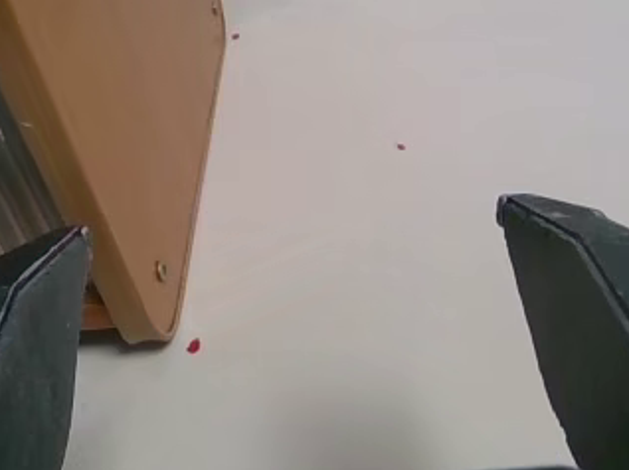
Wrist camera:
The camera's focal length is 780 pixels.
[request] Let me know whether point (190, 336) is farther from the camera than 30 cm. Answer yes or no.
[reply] No
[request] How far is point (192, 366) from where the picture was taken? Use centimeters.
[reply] 17.7 cm
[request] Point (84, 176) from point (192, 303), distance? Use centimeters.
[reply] 5.3 cm
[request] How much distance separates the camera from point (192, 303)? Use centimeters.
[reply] 19.2 cm
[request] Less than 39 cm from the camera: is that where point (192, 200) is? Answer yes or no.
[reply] Yes
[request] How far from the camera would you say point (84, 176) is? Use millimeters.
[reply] 149 mm
